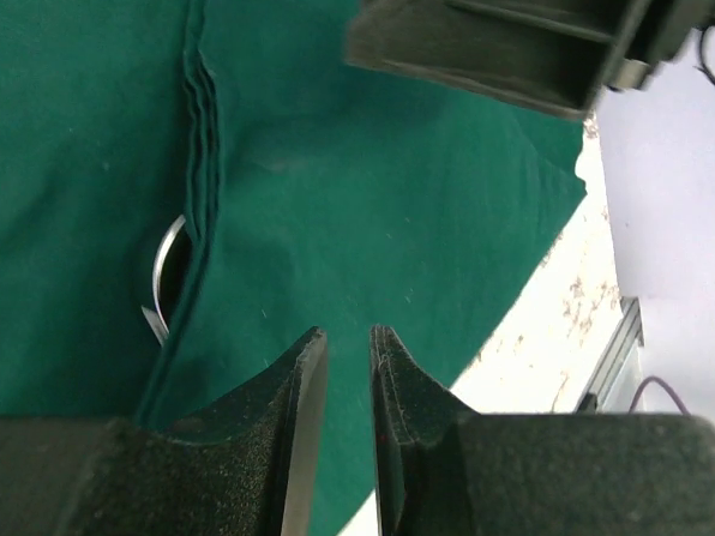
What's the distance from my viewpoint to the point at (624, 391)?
It's about 0.689 meters away.
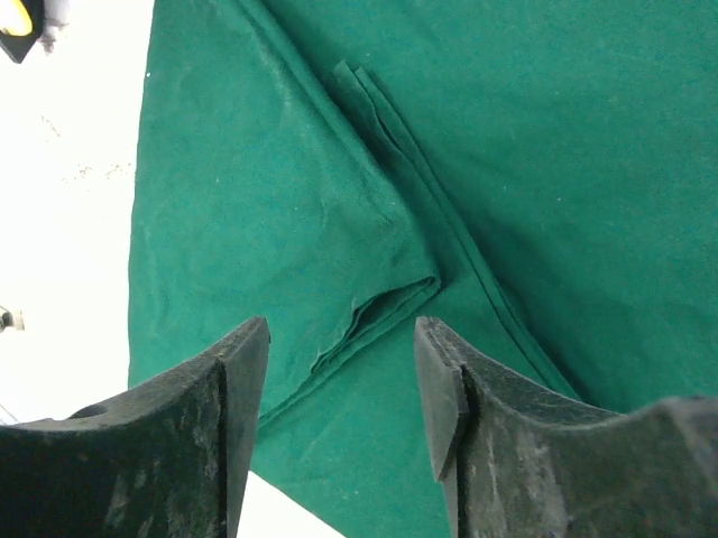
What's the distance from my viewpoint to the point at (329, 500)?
It's about 0.240 meters away.
